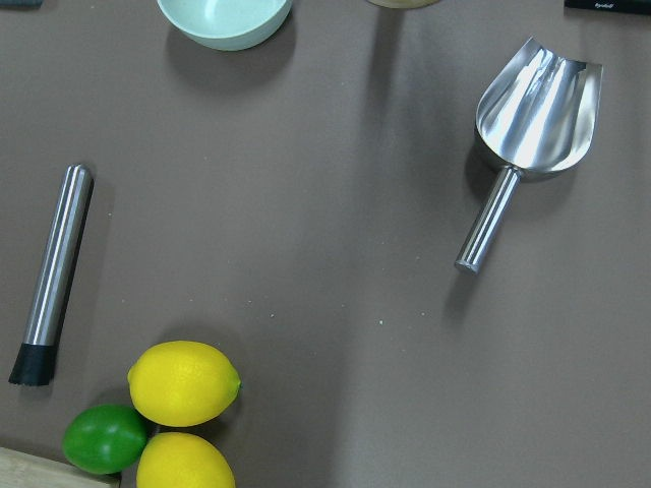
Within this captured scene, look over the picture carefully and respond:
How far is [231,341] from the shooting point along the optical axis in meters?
0.42

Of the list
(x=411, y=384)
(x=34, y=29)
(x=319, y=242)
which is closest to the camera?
(x=411, y=384)

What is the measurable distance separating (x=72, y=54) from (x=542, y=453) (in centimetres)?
58.9

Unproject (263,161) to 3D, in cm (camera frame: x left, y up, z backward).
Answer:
(6.0, 7.8, -45.2)

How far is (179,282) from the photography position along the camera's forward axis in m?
0.44

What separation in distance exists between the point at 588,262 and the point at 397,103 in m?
0.22

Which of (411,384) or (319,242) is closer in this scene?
(411,384)

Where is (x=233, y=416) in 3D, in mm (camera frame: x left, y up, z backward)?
(81, -151, -409)

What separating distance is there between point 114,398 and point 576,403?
397 mm

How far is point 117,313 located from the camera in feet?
1.43

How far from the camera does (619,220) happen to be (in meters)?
0.41

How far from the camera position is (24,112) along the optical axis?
0.49 m

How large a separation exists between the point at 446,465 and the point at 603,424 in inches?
5.19

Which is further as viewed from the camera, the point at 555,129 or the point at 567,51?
the point at 567,51

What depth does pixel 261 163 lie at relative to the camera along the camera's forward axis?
1.481ft

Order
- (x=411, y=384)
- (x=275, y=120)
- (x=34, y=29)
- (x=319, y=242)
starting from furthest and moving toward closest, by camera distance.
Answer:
1. (x=34, y=29)
2. (x=275, y=120)
3. (x=319, y=242)
4. (x=411, y=384)

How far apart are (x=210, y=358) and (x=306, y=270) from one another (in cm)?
11.3

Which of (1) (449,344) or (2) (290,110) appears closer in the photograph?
(1) (449,344)

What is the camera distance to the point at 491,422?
38.9 cm

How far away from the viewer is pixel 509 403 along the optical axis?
391 millimetres

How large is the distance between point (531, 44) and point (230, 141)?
0.955 ft

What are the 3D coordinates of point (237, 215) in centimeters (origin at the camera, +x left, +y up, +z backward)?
(8.4, 2.6, -44.4)

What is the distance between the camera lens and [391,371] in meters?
0.40
